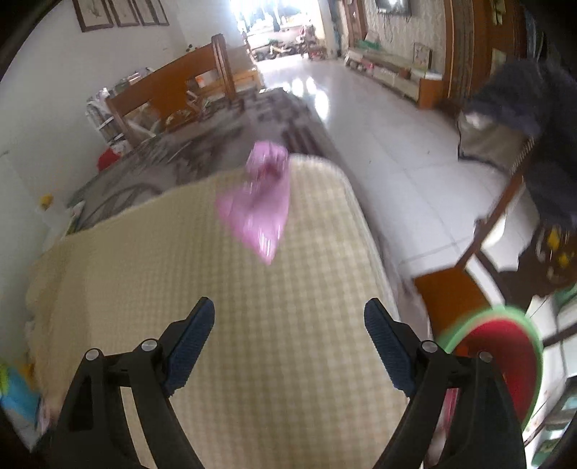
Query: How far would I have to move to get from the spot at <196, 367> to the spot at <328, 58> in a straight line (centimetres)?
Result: 513.3 cm.
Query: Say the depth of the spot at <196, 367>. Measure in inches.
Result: 6.4 in.
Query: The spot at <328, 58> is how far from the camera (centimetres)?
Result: 334.8 cm.
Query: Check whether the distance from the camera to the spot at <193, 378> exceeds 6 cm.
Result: Yes.
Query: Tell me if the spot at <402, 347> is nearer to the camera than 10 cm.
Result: Yes.
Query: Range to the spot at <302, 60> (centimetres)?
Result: 346.5 cm.
